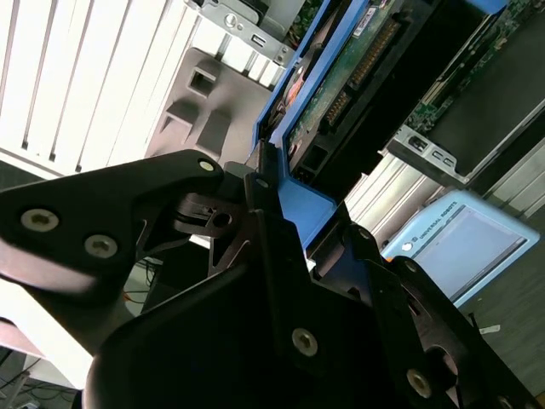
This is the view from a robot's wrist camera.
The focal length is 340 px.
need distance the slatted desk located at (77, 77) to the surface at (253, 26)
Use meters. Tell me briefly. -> Approximately 0.303 m.
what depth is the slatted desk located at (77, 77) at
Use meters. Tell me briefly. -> 0.447 m, roughly.
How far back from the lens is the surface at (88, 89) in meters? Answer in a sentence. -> It's 0.456 m away.
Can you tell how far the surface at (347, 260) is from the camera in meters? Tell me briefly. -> About 0.116 m from the camera.
